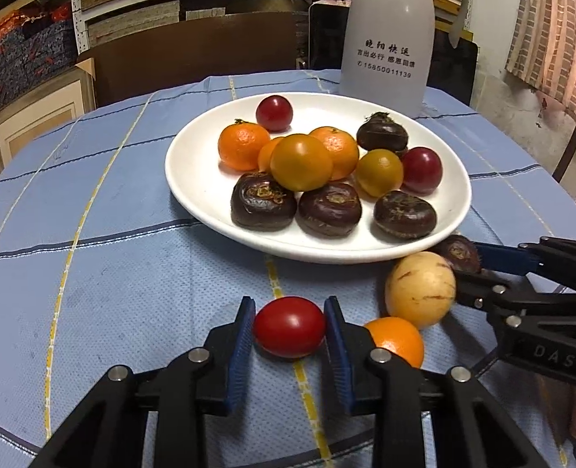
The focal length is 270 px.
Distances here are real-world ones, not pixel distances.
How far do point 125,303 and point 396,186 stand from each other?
8.12 inches

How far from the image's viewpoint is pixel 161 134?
0.301m

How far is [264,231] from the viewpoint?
17.1 centimetres

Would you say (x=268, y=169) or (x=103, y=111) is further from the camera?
(x=103, y=111)

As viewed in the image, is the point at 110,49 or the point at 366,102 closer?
the point at 366,102

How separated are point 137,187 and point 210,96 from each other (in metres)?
0.256

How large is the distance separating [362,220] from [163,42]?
3.475ft

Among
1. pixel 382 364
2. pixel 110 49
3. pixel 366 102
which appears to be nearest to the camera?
pixel 382 364

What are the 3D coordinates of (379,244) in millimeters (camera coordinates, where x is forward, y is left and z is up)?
(167, -59, -6)

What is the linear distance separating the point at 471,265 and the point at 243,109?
26.7cm

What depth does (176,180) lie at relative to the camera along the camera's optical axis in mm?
170

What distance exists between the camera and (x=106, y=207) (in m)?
0.204

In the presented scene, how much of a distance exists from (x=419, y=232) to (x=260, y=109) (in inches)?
7.94

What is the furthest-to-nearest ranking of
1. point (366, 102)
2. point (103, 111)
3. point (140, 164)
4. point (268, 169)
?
1. point (103, 111)
2. point (366, 102)
3. point (140, 164)
4. point (268, 169)

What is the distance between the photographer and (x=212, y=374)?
72mm

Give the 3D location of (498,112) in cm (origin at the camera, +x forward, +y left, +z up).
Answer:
(107.5, -120.2, 70.4)

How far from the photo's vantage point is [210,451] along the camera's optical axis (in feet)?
0.298

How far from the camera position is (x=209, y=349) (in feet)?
0.276

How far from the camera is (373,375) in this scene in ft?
0.234

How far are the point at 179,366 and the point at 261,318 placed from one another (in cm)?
4.9

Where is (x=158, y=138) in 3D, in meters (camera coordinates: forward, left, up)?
(0.294, 0.161, 0.120)

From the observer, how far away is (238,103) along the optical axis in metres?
0.274
